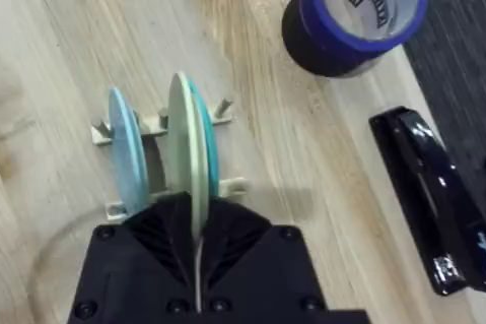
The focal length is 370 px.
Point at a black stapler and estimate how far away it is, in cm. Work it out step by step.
Position in the image: (457, 248)
Edges: (404, 108), (472, 287)
Apparent span = √((472 - 404)² + (287 - 108)²) = 191 px
Physical span ≈ 16.7 cm
Depth = focal length · physical span / apparent span = 370 · 16.7 / 191 = 32.4 cm
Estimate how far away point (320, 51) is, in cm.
32.0
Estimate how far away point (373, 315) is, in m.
0.355
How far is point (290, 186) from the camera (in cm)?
35.5
